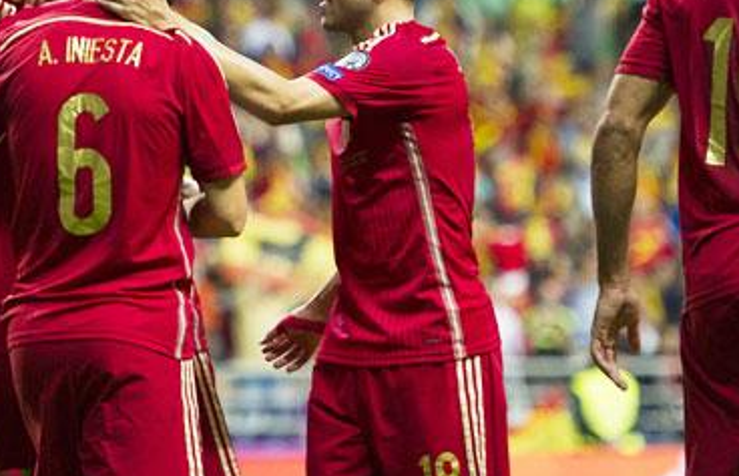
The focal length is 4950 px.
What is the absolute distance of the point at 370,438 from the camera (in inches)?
549

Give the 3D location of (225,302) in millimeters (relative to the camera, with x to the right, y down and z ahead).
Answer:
(-954, 427, 32937)

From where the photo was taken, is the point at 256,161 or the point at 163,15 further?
the point at 256,161

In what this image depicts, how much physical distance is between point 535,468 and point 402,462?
15.7m

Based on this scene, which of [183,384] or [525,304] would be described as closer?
[183,384]

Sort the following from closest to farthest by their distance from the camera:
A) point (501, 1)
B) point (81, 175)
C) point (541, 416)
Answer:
point (81, 175) → point (541, 416) → point (501, 1)

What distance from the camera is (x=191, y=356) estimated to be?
1318 cm

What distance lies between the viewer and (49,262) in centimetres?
1297

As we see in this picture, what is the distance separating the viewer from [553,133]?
128 ft

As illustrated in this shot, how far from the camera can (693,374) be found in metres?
13.1

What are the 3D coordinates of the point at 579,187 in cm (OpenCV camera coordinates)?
(162, -39, 3813)

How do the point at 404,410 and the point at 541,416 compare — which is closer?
the point at 404,410

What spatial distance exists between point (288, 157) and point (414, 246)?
2263cm

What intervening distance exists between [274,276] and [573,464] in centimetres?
388

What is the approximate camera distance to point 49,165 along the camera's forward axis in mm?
12795

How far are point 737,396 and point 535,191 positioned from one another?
24.7 metres

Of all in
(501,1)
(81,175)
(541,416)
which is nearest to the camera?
(81,175)

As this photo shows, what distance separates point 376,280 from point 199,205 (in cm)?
78

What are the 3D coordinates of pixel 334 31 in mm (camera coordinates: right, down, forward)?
(-104, -612, 14652)

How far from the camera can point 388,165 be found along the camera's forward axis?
1404 centimetres

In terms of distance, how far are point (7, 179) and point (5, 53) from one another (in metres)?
1.39

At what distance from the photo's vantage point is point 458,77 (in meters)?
14.3

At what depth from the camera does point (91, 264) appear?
12.9 metres
